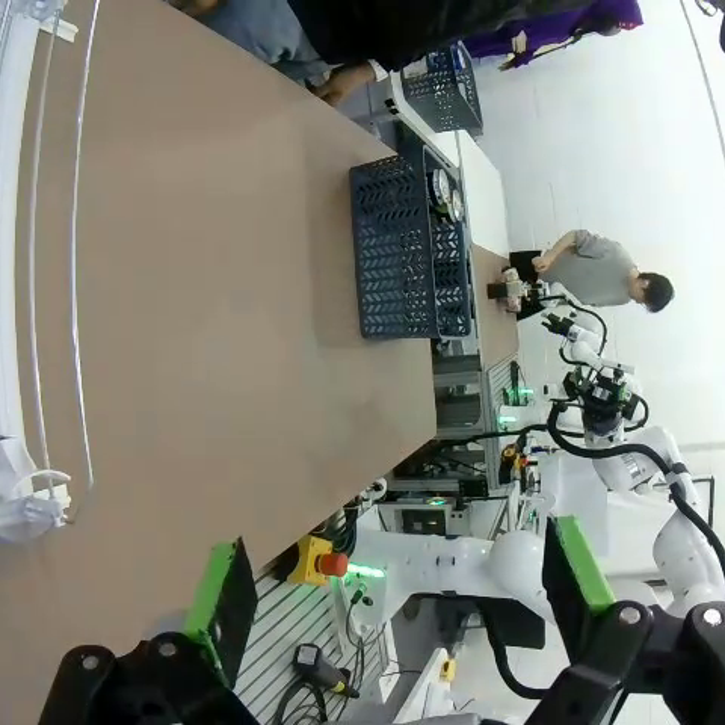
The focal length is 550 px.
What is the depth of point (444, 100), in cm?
126.0
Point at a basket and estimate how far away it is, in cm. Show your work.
Location: (410, 257)
Edge pixels: (406, 160), (416, 338)
Size in the image = √((416 - 406)² + (338 - 160)²) = 178 px
Actual size ≈ 27.4 cm
Distance from the camera = focal length · actual size / size in the image = 550 · 27.4 / 178 = 84.7 cm
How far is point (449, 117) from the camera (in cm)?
136.1
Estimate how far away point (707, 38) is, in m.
3.288
